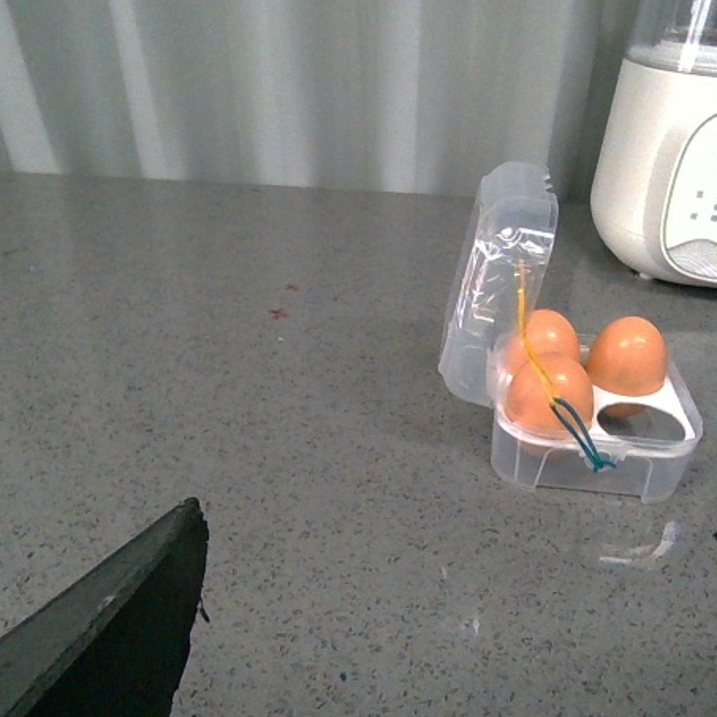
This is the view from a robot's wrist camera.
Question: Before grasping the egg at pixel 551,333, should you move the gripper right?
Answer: Yes.

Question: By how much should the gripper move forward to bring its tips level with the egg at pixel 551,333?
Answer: 23 cm more.

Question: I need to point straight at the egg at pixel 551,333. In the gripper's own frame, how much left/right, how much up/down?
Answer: Shift 7 cm right and 7 cm down.

